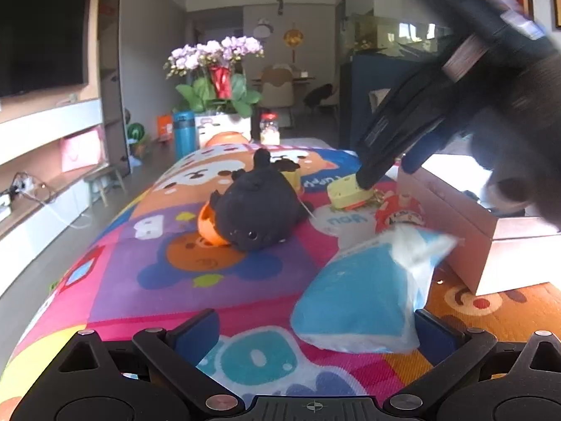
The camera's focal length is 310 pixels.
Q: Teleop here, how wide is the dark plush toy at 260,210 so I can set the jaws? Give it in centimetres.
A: roughly 8 cm
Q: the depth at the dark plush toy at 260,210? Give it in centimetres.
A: roughly 26 cm
